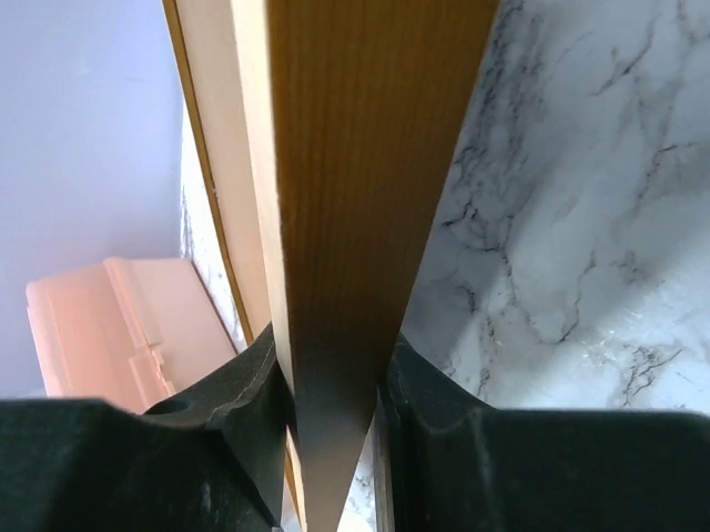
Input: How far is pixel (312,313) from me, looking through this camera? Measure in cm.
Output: 7.6 cm
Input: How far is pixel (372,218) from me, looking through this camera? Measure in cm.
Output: 6.5 cm
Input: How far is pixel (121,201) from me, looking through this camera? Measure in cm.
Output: 63.4 cm
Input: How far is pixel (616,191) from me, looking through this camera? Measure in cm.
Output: 19.8 cm
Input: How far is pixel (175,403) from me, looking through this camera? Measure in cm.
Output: 7.4 cm
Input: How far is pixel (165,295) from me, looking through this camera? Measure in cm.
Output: 60.1 cm
